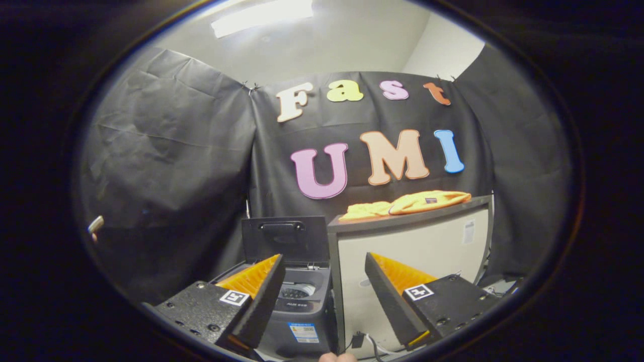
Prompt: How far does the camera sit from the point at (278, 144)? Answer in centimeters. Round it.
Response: 88

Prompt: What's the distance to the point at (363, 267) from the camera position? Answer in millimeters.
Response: 246

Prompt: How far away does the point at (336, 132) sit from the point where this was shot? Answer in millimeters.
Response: 836

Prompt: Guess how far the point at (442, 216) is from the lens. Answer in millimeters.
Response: 242

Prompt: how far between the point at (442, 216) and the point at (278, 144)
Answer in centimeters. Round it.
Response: 87

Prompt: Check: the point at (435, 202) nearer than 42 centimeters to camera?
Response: yep

